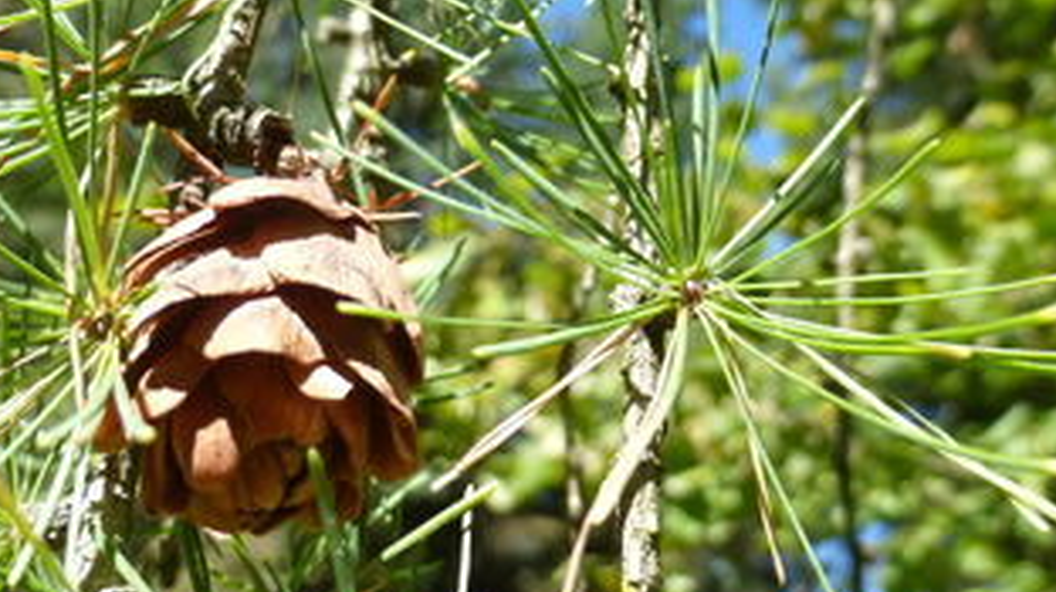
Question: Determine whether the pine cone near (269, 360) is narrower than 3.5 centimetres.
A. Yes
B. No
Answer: A.

